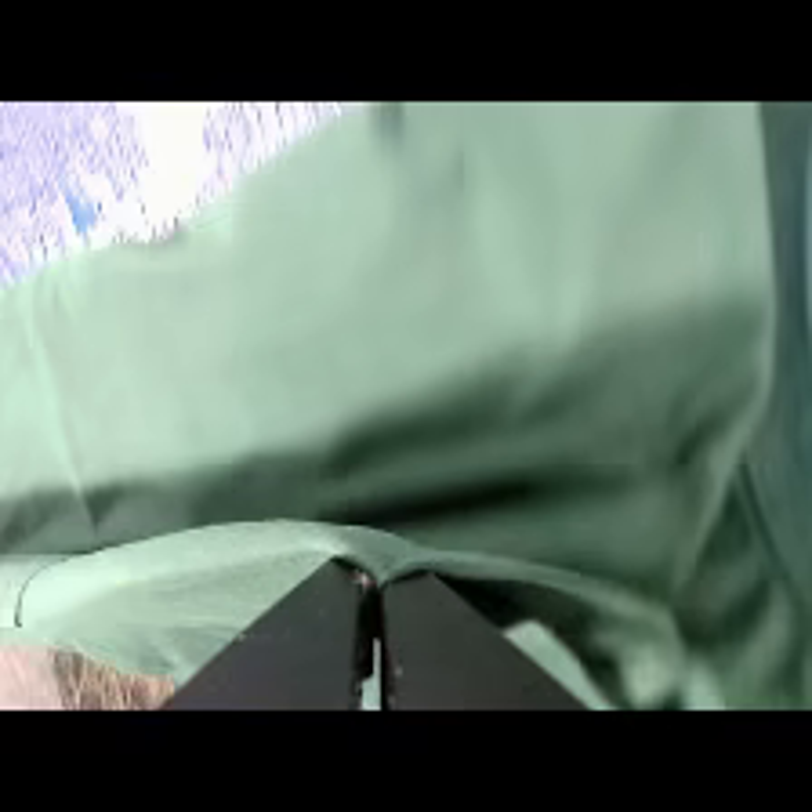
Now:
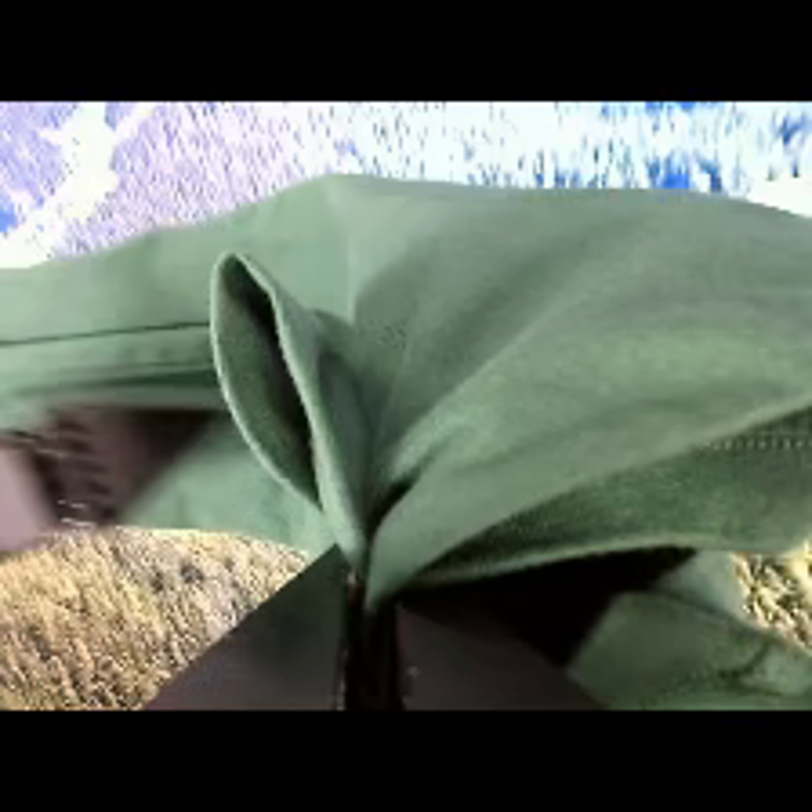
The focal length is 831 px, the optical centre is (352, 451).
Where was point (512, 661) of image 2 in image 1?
on the gripper
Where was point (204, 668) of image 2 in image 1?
on the gripper
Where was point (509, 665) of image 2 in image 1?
on the gripper
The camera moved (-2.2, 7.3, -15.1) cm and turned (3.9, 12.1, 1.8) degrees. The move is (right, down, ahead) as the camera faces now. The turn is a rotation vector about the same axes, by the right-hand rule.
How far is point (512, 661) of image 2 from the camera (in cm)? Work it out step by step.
In image 1: it moves with the camera, so can't triangulate
Depth ~ 13.7 cm
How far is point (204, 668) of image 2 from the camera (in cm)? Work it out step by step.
In image 1: it moves with the camera, so can't triangulate
Depth ~ 13.3 cm
